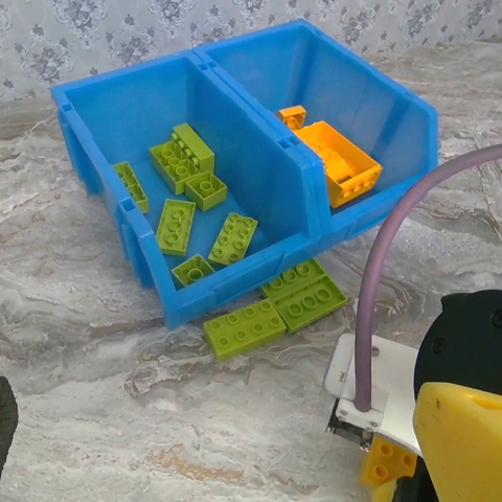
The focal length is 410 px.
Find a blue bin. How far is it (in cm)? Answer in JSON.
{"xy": [226, 88], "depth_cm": 39.0}
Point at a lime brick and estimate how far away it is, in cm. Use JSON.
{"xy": [247, 328], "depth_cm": 34.8}
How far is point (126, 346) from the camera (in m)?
0.35
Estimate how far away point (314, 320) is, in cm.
36.7
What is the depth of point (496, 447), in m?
0.07
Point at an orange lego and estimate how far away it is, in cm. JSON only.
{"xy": [389, 462], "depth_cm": 28.5}
